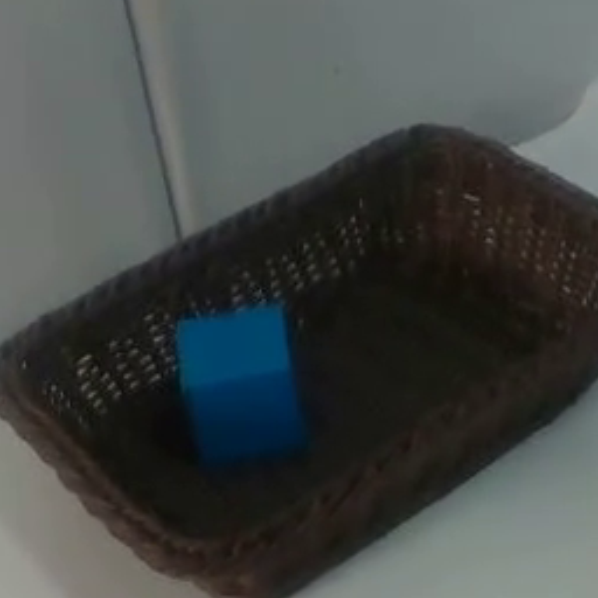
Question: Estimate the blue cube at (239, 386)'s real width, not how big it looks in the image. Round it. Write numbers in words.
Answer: five centimetres

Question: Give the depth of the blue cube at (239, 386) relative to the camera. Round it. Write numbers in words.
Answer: sixty-four centimetres

